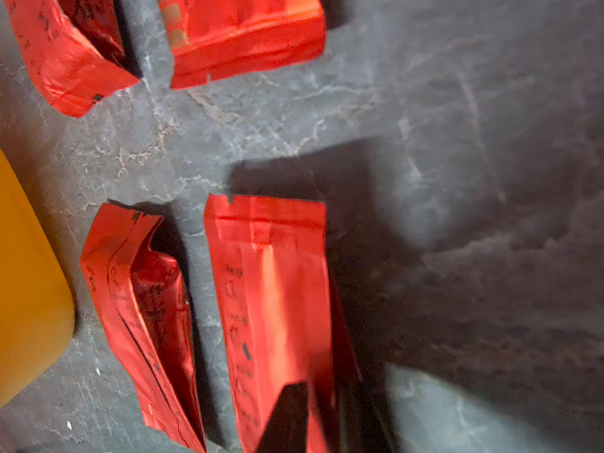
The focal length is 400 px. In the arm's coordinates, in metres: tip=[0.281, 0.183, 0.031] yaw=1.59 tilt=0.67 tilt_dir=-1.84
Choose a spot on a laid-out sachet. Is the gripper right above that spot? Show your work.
Laid-out sachet: at (265, 293)
Going straight down, the gripper lands at: (326, 403)
Error right in the image ≈ -0.024 m
Error up in the image ≈ 0.018 m
Image right, in the arm's axes = (cos(yaw), sin(yaw)) = (cos(1.59), sin(1.59)) = (-0.019, 1.000)
Image up, in the arm's axes = (-sin(yaw), cos(yaw)) = (-1.000, -0.019)
Move = error right × image right + error up × image up = -0.024 × (-0.019, 1.000) + 0.018 × (-1.000, -0.019) = (-0.018, -0.024) m
New position = tip + move = (0.281, 0.183) + (-0.018, -0.024) = (0.263, 0.159) m
Length of the move = √((-0.018)² + (-0.024)²) = 0.030 m
Lined up (within 0.02 m)? 0.030 ≥ 0.02, so no
